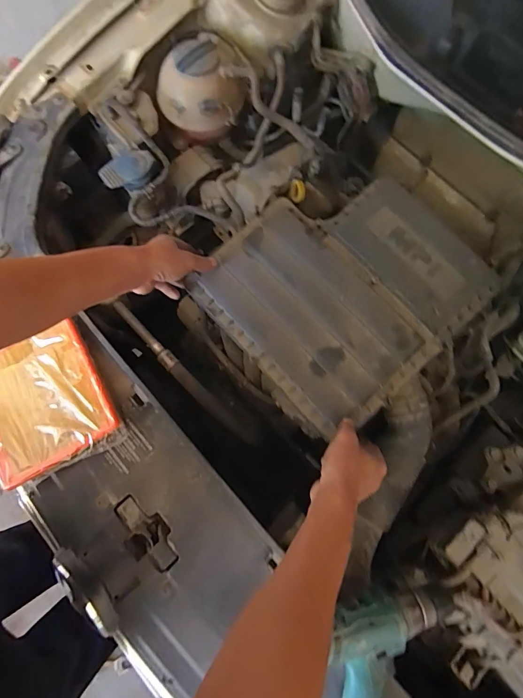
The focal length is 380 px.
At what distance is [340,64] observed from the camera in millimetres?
714

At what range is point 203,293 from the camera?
59.0 cm

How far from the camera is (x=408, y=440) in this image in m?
0.56

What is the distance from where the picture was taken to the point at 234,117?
28.62 inches

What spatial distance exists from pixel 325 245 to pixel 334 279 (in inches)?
2.47

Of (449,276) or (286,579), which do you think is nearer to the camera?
(286,579)

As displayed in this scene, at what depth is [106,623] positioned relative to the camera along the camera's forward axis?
574 millimetres

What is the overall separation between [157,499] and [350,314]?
0.39m

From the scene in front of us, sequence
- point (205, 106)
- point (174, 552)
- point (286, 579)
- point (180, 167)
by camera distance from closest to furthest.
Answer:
point (286, 579) → point (174, 552) → point (205, 106) → point (180, 167)

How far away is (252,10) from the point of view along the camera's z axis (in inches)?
27.93

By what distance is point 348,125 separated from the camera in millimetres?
809

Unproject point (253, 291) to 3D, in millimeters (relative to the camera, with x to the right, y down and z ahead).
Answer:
(-12, -86, 566)

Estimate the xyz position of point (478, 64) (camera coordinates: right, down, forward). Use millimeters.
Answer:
(341, -448, 596)

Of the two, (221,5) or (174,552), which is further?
(221,5)

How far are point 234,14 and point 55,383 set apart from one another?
72.7 cm

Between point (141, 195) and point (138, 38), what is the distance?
0.958ft

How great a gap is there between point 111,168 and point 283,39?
0.40m

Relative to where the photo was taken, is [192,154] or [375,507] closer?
[375,507]

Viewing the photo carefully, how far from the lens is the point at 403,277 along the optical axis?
1.817ft

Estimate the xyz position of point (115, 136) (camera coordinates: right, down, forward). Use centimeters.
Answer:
(-26.5, -38.6, 69.0)

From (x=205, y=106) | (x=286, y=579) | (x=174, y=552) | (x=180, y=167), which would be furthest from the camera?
(x=180, y=167)

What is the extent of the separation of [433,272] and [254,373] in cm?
34.9

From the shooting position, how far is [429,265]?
1.809 feet
